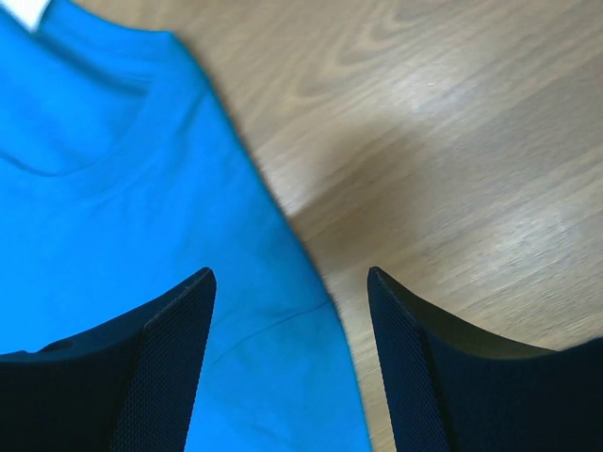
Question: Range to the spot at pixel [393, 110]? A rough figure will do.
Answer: About 6 in.

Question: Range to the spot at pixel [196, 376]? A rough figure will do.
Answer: About 5 in.

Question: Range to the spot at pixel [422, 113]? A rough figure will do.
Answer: About 6 in.

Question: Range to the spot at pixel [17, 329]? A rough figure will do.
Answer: About 9 in.

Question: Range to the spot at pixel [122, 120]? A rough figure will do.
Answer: About 7 in.

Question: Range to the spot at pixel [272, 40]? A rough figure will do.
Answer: About 6 in.

